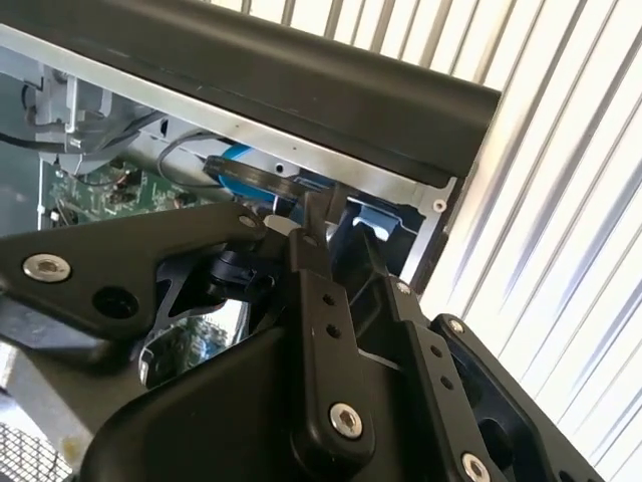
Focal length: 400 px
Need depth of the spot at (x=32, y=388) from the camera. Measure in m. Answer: It's about 0.064 metres away.
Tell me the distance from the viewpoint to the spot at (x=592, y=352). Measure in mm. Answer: 310 millimetres, roughly.
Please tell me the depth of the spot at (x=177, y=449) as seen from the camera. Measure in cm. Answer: About 5.5 centimetres.
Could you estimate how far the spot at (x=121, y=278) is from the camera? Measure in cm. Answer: Maybe 7.3 centimetres.
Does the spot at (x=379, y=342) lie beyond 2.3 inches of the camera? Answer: yes
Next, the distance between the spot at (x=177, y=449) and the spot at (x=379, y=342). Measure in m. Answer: Around 0.061 metres, point to point.
